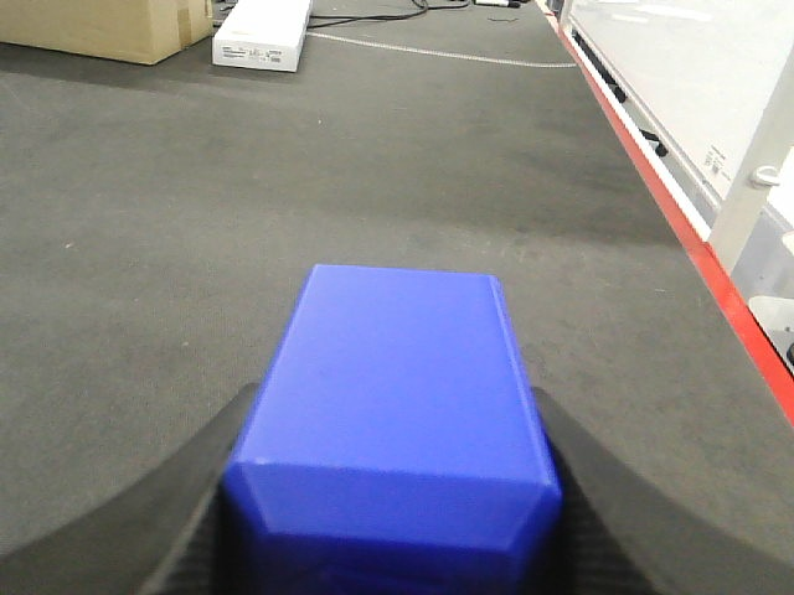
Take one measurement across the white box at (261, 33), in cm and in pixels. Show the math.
Real size ≈ 14.6 cm
Edge pixels: (218, 30), (304, 36)
Apparent size = √((304 − 218)² + (36 − 30)²) = 86 px
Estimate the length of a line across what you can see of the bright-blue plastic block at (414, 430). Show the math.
Real size ≈ 4.4 cm
Edge pixels: (243, 430), (541, 430)
Apparent size = 541 − 243 = 298 px
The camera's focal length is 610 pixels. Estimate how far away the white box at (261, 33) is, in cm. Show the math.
Distance = focal length × real size / apparent size = 610 × 14.6 / 86 = 103.6 cm
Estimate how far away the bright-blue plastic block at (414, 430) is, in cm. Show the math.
Distance = focal length × real size / apparent size = 610 × 4.4 / 298 = 9.0 cm
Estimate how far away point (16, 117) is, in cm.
79.0
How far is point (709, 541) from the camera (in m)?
0.074
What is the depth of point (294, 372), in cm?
10.3
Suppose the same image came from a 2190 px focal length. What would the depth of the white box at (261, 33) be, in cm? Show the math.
Distance = focal length × real size / apparent size = 2190 × 14.6 / 86 = 371.8 cm
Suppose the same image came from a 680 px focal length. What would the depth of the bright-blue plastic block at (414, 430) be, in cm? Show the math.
Distance = focal length × real size / apparent size = 680 × 4.4 / 298 = 10.0 cm
